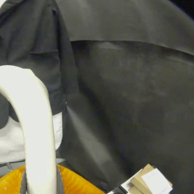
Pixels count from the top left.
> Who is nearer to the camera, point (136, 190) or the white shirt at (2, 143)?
The white shirt at (2, 143)
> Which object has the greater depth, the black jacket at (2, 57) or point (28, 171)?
The black jacket at (2, 57)
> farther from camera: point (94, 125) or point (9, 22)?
Point (94, 125)
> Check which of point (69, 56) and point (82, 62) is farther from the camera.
Point (82, 62)
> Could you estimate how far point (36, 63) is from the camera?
342 millimeters
